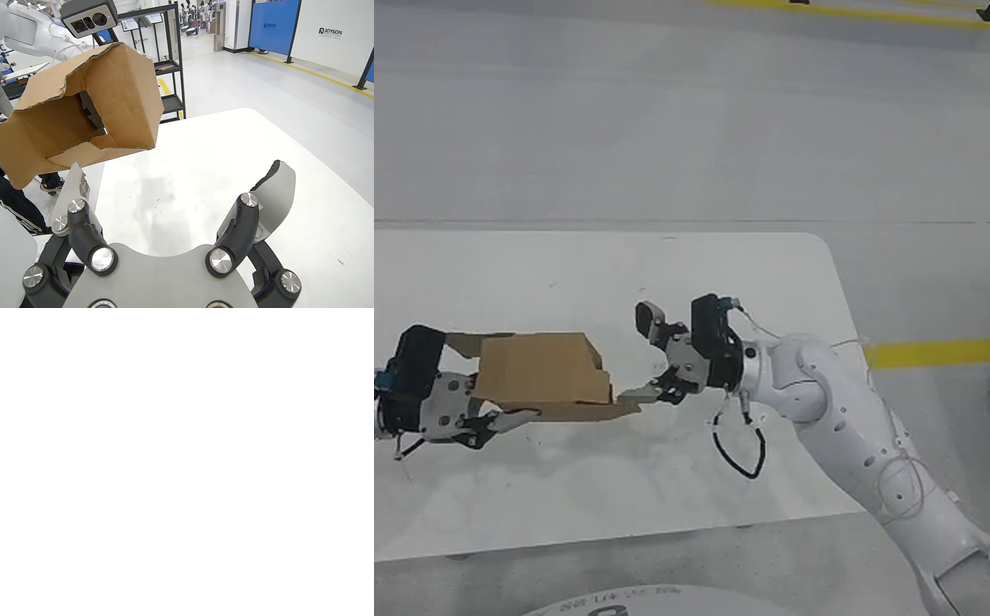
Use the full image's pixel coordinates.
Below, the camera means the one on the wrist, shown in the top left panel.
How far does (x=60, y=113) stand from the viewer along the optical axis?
127mm

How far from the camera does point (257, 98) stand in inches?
90.88

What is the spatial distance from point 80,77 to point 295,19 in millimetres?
4188

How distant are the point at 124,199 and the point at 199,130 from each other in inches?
13.63

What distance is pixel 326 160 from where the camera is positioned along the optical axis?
1405 millimetres

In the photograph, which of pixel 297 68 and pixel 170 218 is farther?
pixel 297 68

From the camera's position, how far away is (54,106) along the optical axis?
0.119 meters

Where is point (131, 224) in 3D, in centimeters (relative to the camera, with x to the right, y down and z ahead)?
(-12.8, 16.1, 34.2)

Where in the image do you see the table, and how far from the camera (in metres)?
[198, 166], 0.462 metres

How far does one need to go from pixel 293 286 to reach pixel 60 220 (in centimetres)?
11.1

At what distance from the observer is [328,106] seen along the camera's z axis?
2002 millimetres

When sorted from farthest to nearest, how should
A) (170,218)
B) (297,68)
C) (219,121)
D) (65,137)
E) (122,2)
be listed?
(122,2), (297,68), (219,121), (170,218), (65,137)

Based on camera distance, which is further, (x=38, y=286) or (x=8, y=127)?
(x=8, y=127)

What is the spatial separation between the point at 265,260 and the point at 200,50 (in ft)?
18.408

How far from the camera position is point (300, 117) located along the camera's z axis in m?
1.900

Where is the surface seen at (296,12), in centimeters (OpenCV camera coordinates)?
(195.2, -248.5, 281.3)

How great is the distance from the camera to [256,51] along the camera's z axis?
13.604ft

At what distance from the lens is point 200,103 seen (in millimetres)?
2313
